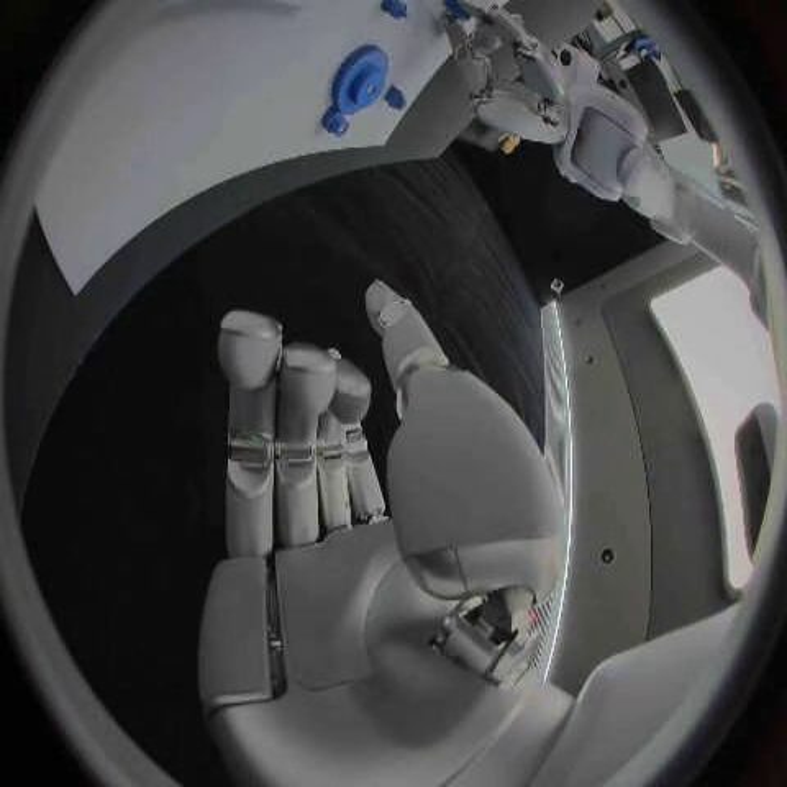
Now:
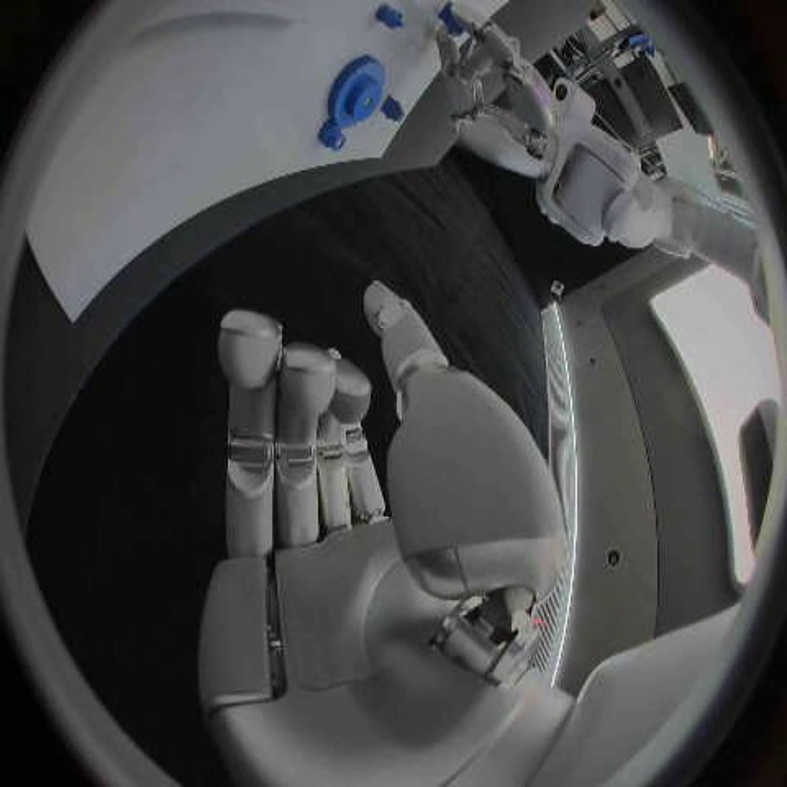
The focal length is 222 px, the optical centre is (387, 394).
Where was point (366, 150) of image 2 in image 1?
[369, 137]
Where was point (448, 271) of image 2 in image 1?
[448, 265]
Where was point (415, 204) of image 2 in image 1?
[417, 197]
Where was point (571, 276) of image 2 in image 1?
[571, 275]
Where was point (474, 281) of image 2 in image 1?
[474, 276]
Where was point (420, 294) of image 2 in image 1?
[421, 290]
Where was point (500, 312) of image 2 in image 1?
[500, 309]
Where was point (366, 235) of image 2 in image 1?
[367, 226]
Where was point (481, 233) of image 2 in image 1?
[482, 229]
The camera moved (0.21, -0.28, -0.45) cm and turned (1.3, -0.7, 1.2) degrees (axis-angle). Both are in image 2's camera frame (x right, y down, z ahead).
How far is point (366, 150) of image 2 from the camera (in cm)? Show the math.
Same point in image 1: (369, 137)
Lens distortion: too large to triangulate
Depth by eye ≈ 23.6 cm
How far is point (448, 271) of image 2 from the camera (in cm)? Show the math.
Same point in image 1: (448, 265)
Lens distortion: too large to triangulate
Depth by eye ≈ 122.4 cm
